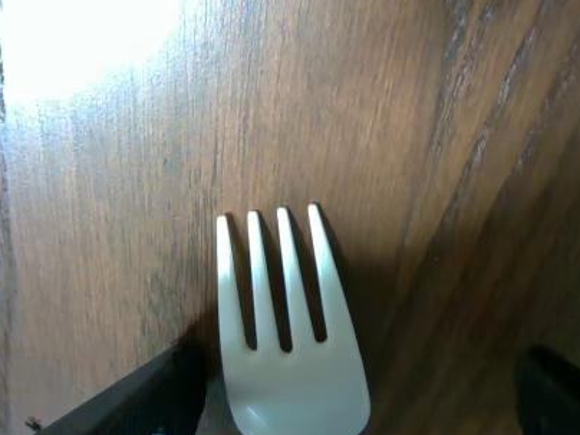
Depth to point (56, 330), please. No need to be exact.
10 centimetres
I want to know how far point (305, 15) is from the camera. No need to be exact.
6 centimetres
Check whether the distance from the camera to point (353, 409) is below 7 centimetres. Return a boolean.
false
